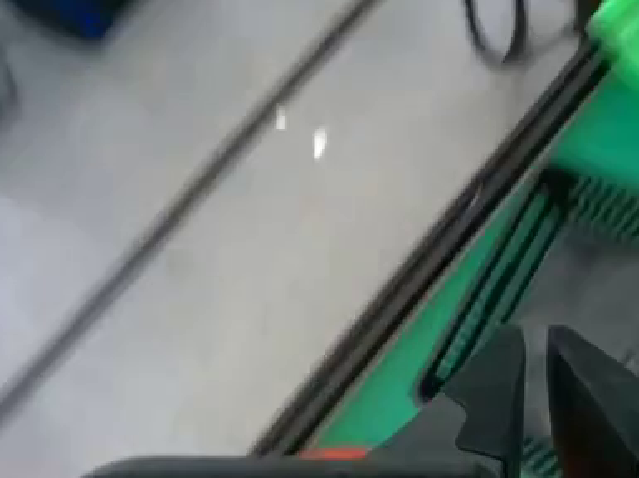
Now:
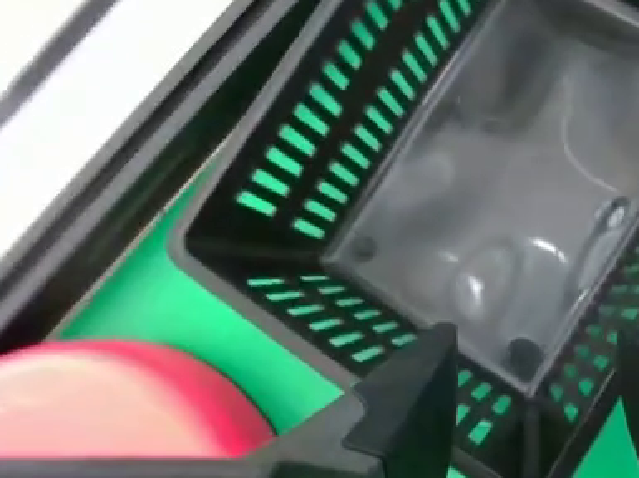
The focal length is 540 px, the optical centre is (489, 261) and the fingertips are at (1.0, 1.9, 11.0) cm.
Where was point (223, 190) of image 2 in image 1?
[435, 364]
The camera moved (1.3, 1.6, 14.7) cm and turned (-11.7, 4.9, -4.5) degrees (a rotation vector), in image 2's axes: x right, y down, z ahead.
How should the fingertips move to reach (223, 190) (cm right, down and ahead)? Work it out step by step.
In image 1: (435, 364)
Lens distortion: small
With the camera's turn undone = (435, 364) rotated by (11.7, -4.9, 4.5) degrees = (385, 247)
Disparity in x = 385 − 223 = 162 px
Pixels from centre = 385 − 489 = -104 px
Depth = (focal length × move right − pixels from centre × move ahead) / disparity = (540 × 1.3 − (-104) × 14.7) / 162 = (702 − (-1528.8)) / 162 = 2230.8 / 162 = 13.8 cm
Right of the camera = (x − centre x) × depth / focal length = (223 − 489) × 13.8 / 540 = -6.8 cm
Down from the camera = (y − centre y) × depth / focal length = (190 − 261) × 13.8 / 540 = -1.8 cm
Offset = (right, down, depth) − fingertips = (-6.8, -1.8, 13.8) − (1.0, 1.9, 11.0) = (-7.8, -3.7, 2.8) cm
Between the fingers? no
